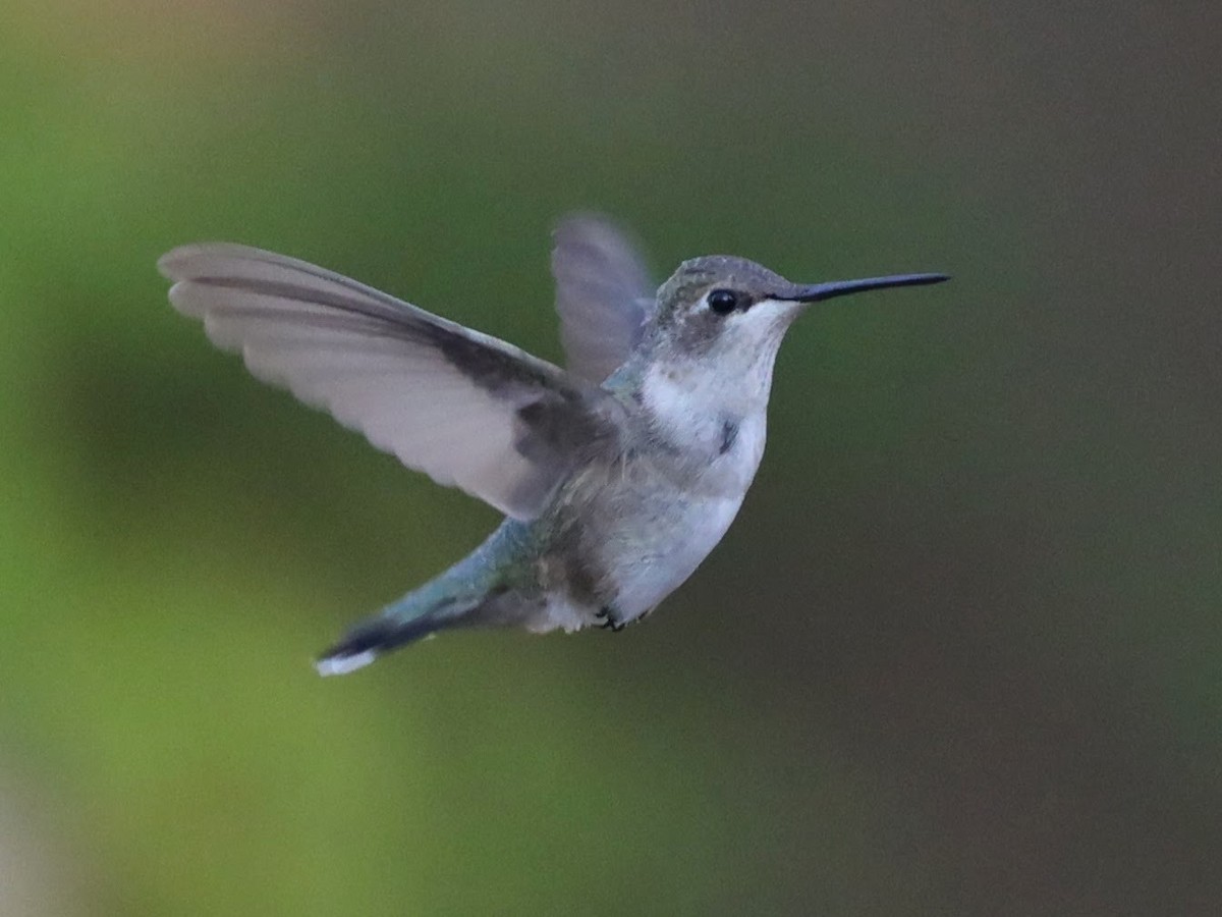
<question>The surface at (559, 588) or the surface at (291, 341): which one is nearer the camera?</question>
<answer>the surface at (291, 341)</answer>
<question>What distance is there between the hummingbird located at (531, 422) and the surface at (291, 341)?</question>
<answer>approximately 1.1 inches</answer>
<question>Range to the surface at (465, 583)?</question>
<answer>approximately 8.3 inches</answer>
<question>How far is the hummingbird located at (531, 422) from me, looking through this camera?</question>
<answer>approximately 7.5 inches</answer>
